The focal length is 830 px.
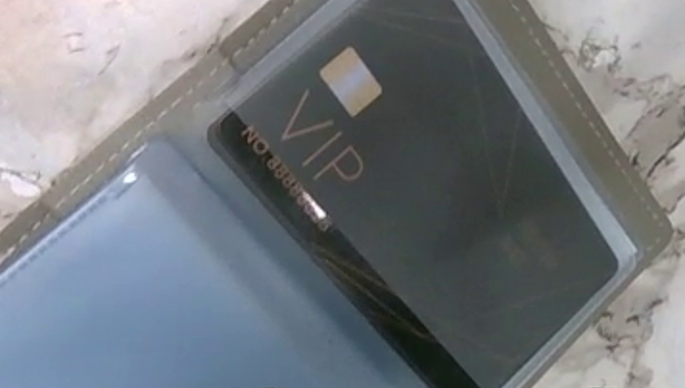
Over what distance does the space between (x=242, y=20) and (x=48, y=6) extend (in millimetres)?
34

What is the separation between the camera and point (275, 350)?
166mm

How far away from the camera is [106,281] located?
15.6 cm

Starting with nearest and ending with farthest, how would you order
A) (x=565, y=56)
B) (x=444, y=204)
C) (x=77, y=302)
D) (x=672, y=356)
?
(x=77, y=302) < (x=444, y=204) < (x=565, y=56) < (x=672, y=356)

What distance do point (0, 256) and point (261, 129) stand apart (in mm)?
52

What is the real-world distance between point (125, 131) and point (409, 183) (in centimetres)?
5.5

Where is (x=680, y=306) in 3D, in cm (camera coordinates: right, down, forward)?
(9.3, 3.0, 21.6)

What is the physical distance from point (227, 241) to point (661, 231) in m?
0.117

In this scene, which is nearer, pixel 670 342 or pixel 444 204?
pixel 444 204

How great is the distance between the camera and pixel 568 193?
188 millimetres

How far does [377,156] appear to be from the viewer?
0.171 metres

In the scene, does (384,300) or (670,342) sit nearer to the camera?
(384,300)

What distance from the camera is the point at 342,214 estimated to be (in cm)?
17.0

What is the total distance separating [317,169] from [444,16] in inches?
1.61

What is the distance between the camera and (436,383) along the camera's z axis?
18.0 centimetres

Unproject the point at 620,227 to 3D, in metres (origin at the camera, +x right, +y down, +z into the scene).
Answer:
(0.067, 0.008, 0.195)

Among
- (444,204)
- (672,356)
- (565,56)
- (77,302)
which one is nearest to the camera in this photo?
(77,302)

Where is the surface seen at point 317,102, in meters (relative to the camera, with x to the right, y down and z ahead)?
(-0.004, -0.017, 0.167)

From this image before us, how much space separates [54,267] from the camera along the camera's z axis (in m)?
0.154

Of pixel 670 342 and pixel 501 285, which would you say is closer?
pixel 501 285

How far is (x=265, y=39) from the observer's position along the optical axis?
0.174 m

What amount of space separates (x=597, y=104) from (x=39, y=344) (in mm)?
134

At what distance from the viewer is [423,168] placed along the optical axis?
0.174 meters
